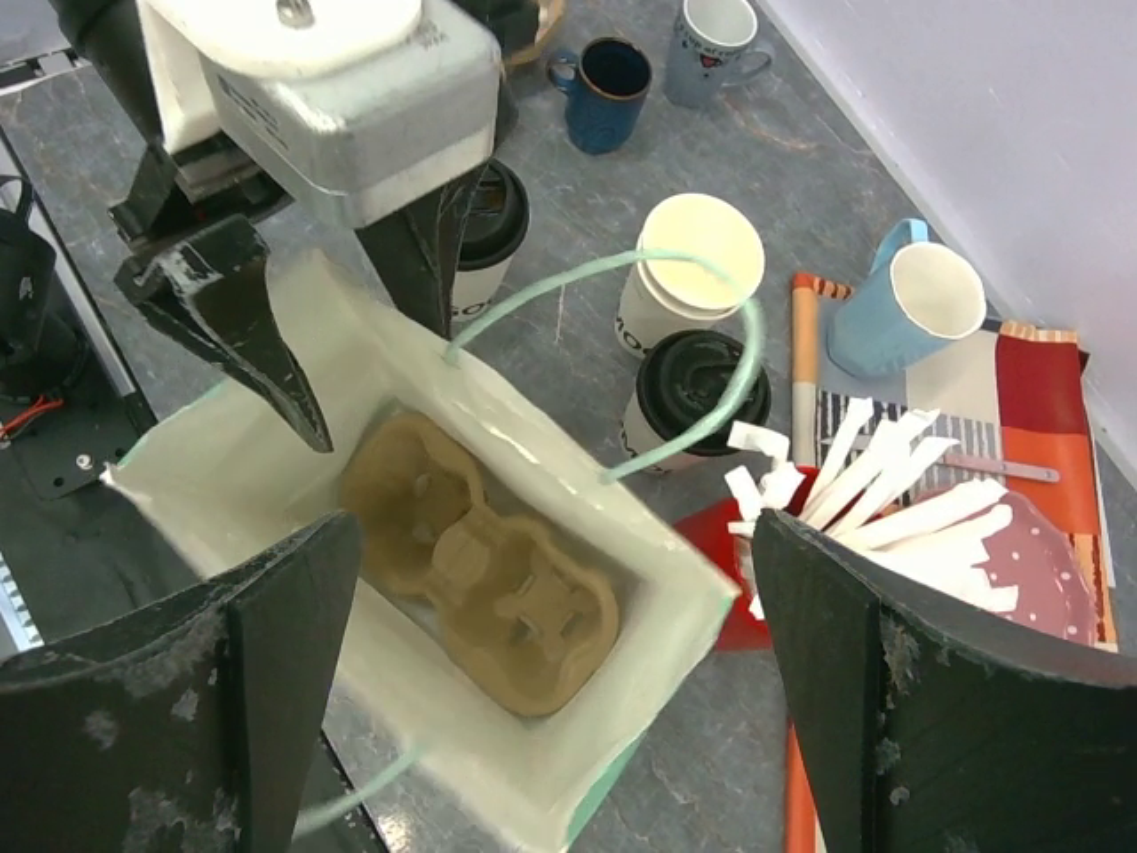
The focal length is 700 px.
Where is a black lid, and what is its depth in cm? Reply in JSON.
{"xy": [494, 226], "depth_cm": 45.0}
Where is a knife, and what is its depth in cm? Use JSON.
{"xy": [972, 462], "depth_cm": 61.5}
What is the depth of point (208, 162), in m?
0.169
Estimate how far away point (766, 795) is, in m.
0.500
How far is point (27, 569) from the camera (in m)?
0.450
